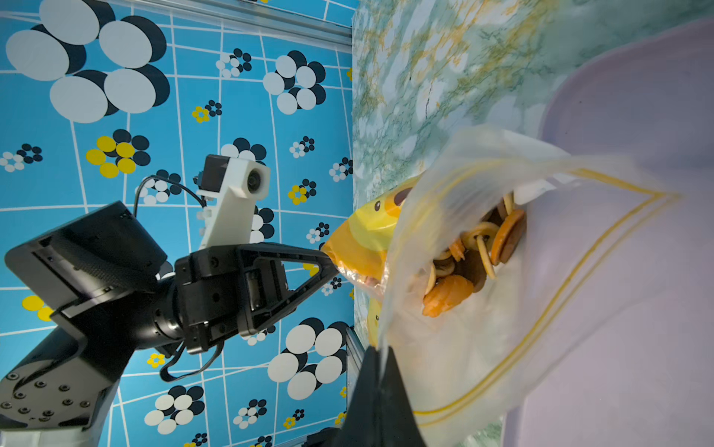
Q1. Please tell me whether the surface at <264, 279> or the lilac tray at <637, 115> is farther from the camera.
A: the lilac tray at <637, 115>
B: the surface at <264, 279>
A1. B

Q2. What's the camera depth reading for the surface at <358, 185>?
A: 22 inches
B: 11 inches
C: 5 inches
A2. A

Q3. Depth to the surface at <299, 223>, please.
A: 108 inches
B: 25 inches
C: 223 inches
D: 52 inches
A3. B

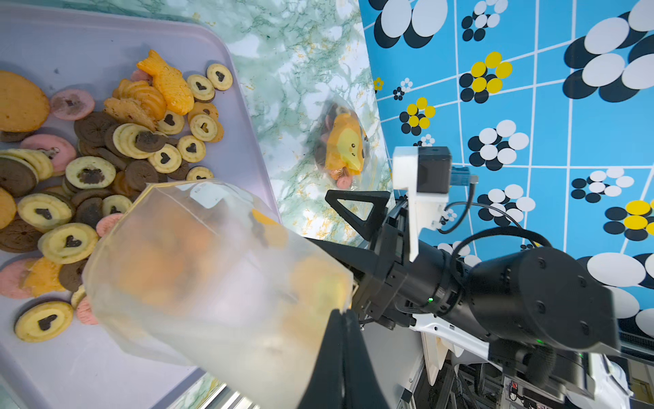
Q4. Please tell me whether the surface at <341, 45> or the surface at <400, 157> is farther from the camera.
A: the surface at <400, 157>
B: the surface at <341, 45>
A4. B

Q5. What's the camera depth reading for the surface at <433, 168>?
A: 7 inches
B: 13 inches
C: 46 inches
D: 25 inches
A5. A

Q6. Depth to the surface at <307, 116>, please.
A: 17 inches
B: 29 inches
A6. A

